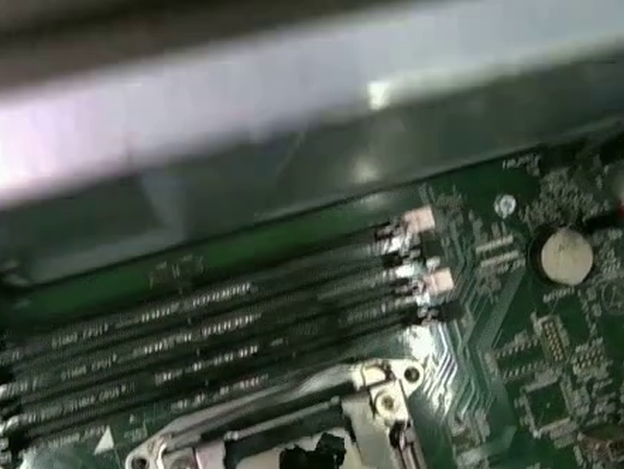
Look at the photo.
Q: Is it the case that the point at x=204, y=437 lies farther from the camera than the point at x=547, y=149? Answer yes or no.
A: no
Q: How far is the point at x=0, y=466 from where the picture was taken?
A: 162 mm
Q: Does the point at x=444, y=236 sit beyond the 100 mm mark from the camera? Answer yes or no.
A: yes
